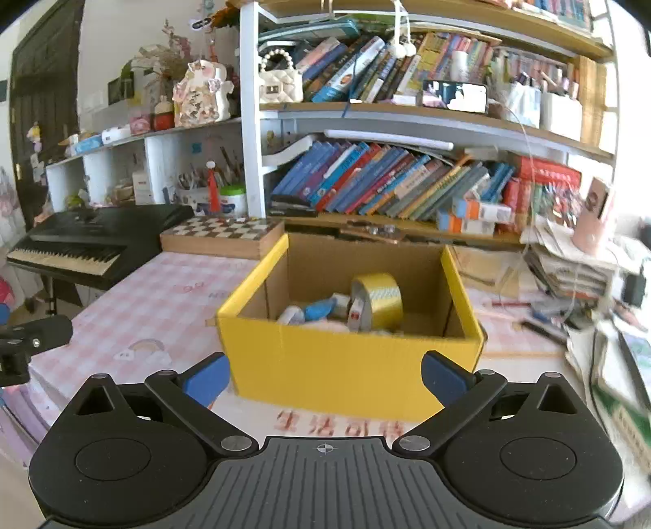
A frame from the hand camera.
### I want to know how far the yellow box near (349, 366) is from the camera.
Looks like 260 millimeters.

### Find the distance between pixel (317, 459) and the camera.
Depth: 52 millimeters.

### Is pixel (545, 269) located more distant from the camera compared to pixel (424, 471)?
Yes.

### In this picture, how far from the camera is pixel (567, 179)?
600 millimeters.

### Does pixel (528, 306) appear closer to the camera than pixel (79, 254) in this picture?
Yes.

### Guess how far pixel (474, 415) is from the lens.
Close to 63 millimeters.

